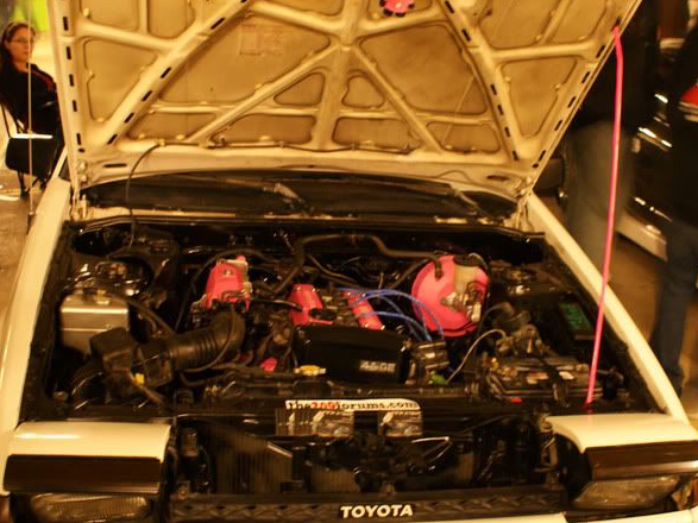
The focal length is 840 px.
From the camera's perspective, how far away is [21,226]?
565 cm

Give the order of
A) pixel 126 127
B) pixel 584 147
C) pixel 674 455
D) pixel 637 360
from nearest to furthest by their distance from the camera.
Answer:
pixel 674 455
pixel 637 360
pixel 126 127
pixel 584 147

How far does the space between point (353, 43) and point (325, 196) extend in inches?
22.2

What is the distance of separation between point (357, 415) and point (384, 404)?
73mm

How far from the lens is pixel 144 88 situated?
2.66 m

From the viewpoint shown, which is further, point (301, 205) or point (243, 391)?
point (301, 205)

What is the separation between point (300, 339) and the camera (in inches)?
92.1

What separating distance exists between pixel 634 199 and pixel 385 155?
2.74 meters

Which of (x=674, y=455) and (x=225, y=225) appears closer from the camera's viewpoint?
(x=674, y=455)

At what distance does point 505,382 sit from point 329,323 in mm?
534

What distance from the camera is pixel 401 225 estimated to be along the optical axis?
9.43ft

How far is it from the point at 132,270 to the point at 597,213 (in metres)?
2.54

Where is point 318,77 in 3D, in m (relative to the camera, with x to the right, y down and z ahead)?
(-0.10, -0.61, 2.79)

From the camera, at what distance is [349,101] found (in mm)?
2882

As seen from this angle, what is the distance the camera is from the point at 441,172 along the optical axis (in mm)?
3126

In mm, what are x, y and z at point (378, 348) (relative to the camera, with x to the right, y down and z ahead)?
(81, 236, 2266)

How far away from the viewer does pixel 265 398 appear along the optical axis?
6.84 ft

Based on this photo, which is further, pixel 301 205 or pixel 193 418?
pixel 301 205

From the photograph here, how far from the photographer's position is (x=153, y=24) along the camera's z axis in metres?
2.52

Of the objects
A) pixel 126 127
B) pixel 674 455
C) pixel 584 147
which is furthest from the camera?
pixel 584 147

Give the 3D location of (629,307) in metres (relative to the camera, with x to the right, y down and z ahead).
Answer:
(1.60, 0.26, 4.71)

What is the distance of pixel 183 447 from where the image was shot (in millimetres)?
1992

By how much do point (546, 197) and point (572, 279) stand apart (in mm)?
3924
